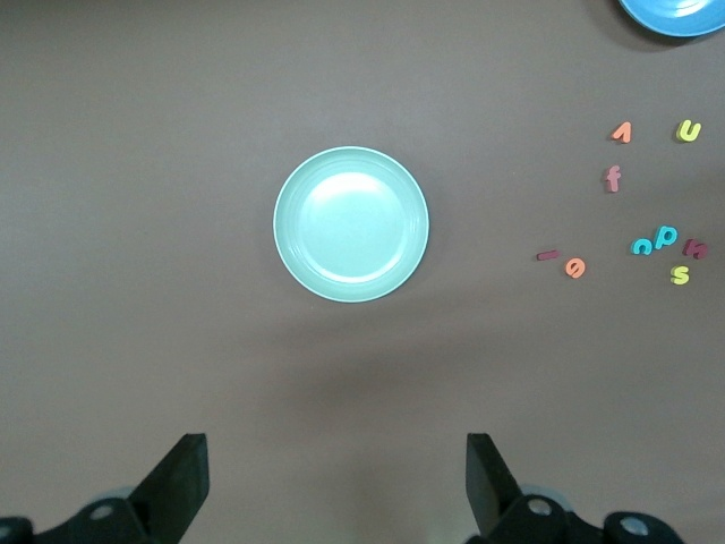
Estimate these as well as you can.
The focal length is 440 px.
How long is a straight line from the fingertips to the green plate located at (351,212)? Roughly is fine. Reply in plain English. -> About 44 centimeters.
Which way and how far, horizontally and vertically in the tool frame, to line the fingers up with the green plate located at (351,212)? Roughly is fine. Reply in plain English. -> It's 1 centimeter left and 11 centimeters up in the gripper's frame.
